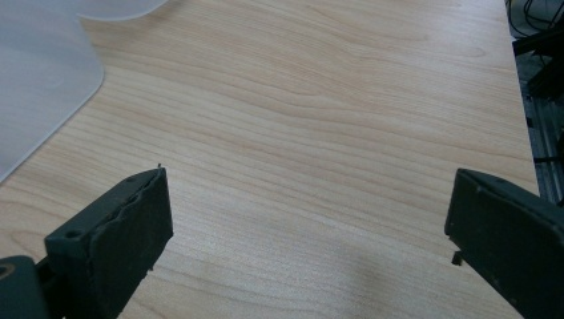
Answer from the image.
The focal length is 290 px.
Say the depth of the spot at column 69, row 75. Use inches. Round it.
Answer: 7 inches.
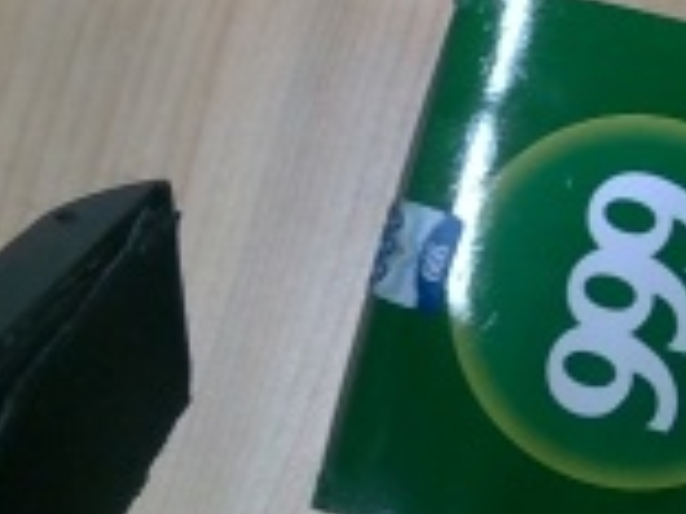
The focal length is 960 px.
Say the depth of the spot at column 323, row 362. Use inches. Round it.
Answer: 9 inches.
